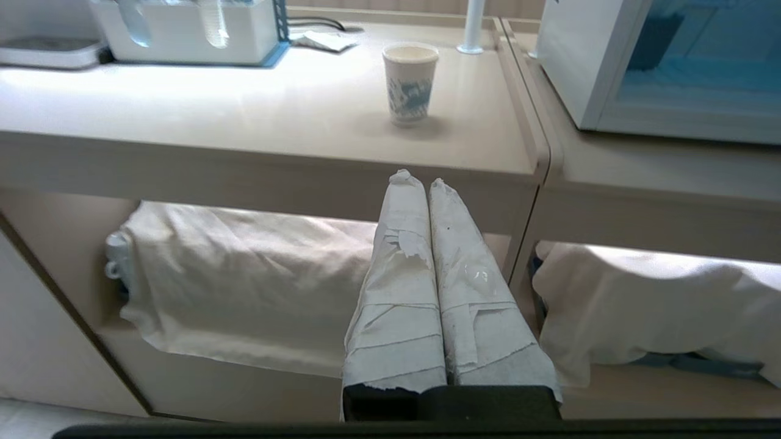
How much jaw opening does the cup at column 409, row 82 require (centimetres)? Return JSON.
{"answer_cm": 6.2}

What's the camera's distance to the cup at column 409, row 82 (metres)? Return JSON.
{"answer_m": 0.513}

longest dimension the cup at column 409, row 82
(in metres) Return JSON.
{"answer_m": 0.106}

